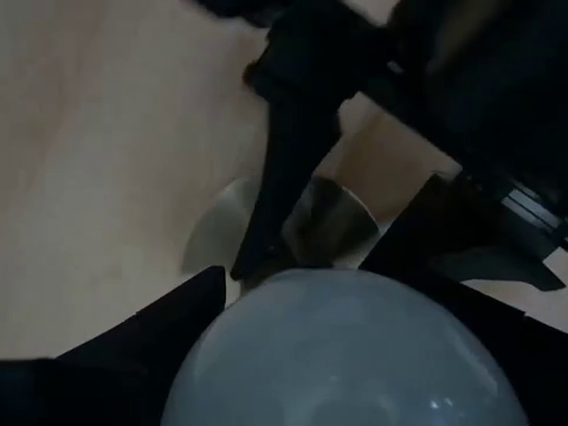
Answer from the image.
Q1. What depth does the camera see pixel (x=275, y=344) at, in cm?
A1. 6.5

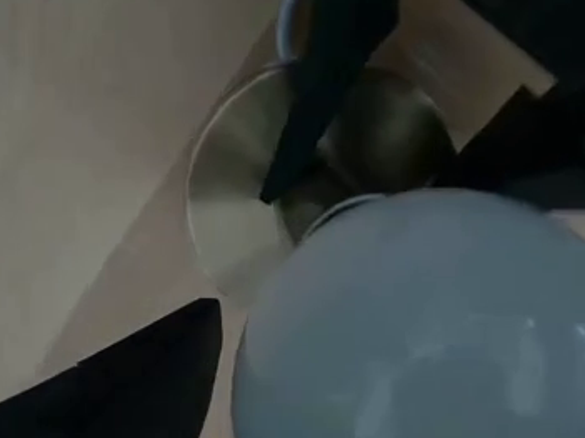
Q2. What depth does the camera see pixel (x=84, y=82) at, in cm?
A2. 19.2

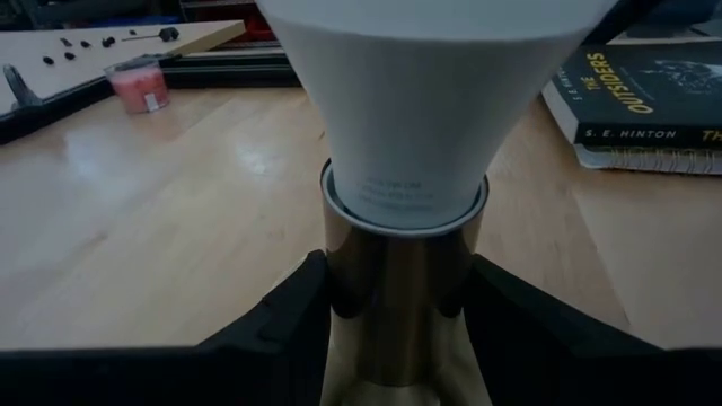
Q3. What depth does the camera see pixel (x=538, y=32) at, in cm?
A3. 4.6

